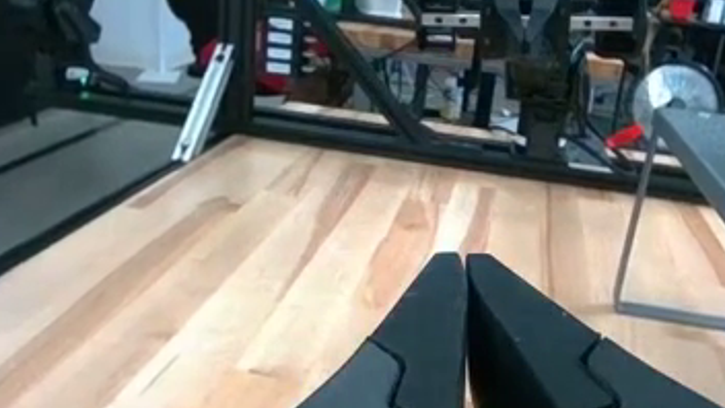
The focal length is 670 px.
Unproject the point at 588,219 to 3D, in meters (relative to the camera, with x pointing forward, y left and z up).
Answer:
(0.644, -0.223, -0.015)

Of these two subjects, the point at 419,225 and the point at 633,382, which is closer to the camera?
the point at 633,382

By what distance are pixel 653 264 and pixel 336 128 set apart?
1.321ft

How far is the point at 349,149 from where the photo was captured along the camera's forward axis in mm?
791

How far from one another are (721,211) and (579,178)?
1.486 feet

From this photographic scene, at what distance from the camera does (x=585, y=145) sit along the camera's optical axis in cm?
75.4

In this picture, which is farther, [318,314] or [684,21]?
[684,21]

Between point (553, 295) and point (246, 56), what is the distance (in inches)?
18.18

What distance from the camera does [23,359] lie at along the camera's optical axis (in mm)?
391

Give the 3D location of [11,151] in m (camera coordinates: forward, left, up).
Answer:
(3.004, 1.523, 0.232)

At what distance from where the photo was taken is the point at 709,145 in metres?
0.357

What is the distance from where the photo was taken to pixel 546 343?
7.4 centimetres

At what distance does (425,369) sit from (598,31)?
54.6 cm

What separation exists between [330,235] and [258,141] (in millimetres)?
270

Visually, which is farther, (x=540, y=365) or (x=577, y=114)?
(x=577, y=114)

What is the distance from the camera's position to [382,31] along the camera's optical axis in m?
1.762

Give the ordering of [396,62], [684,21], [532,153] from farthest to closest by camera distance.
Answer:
[684,21] > [396,62] > [532,153]

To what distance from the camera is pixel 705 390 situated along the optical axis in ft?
1.314

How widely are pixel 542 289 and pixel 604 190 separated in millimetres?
264

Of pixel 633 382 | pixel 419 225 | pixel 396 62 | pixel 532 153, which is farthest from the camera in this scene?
pixel 396 62

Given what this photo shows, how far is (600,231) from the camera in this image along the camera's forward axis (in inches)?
24.37

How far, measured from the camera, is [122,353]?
0.400 metres

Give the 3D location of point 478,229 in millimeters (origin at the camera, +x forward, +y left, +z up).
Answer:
(605, -107, -23)
